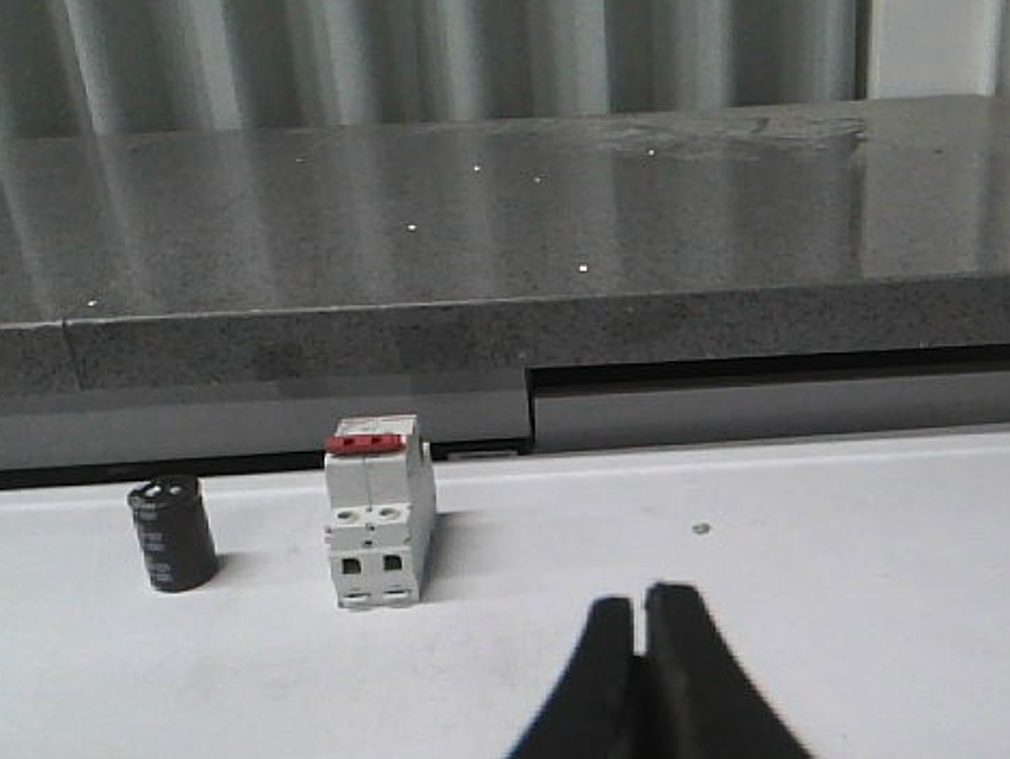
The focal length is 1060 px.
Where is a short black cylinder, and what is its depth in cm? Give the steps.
Location: (170, 525)
Edge pixels: (160, 478), (189, 589)
Apparent size = √((189 − 160)² + (589 − 478)²) = 115 px
Physical size ≈ 5.2 cm
Distance = focal length × physical size / apparent size = 1060 × 5.2 / 115 = 47.9 cm
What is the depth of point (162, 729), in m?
0.401
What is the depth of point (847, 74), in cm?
106.5
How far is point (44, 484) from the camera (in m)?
0.591
